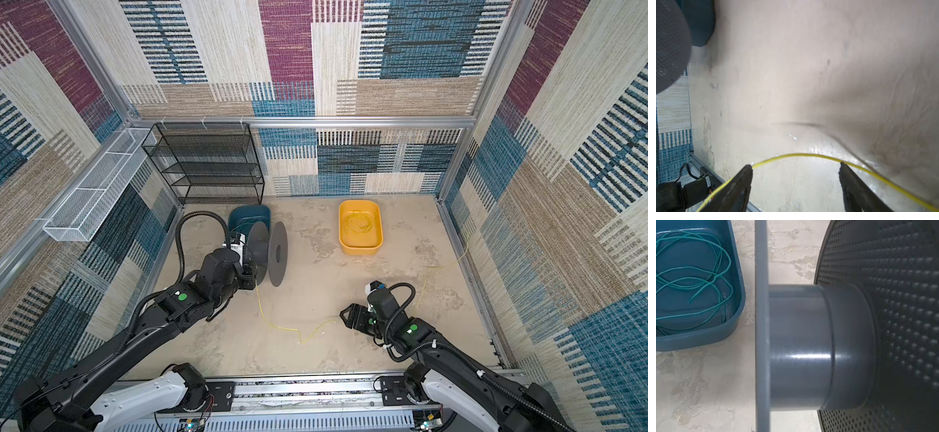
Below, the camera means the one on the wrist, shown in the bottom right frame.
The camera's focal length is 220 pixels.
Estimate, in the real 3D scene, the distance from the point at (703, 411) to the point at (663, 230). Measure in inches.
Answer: The distance is about 11.9 in.
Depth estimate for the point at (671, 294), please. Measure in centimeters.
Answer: I'd say 32.6 cm.
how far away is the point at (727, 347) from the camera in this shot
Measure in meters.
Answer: About 0.317 m.
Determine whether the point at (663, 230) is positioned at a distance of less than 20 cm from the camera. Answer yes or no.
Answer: no
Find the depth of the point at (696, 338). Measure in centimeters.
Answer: Roughly 26.1 cm from the viewpoint.
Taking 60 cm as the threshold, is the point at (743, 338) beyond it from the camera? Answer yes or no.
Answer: no
